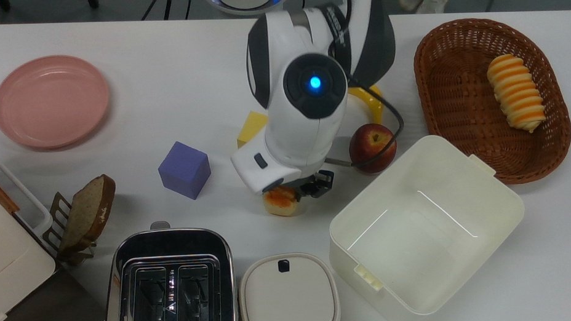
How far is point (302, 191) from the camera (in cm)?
85.0
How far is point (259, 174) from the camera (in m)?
0.697
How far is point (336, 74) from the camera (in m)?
0.579
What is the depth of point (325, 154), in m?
0.687
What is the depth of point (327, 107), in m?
0.576
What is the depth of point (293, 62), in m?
0.576
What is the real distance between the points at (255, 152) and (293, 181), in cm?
8.3
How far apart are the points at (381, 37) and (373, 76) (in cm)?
4.7
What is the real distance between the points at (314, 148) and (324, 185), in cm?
18.9
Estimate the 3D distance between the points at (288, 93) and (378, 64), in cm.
14.3
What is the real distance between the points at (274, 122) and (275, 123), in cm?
0.1
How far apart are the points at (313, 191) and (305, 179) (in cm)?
9.1
